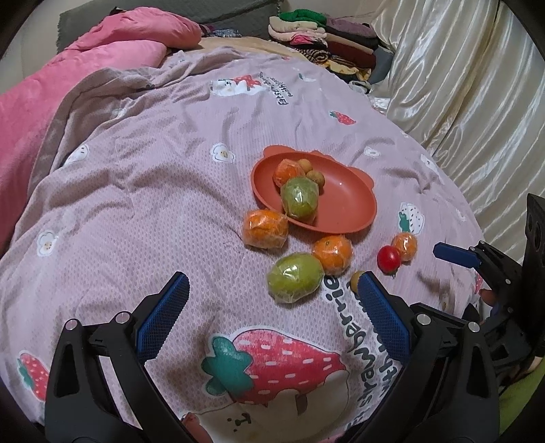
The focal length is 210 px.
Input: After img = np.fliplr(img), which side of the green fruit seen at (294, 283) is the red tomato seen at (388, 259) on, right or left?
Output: left
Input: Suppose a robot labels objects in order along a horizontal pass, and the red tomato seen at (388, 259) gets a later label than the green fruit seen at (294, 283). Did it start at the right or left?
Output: left
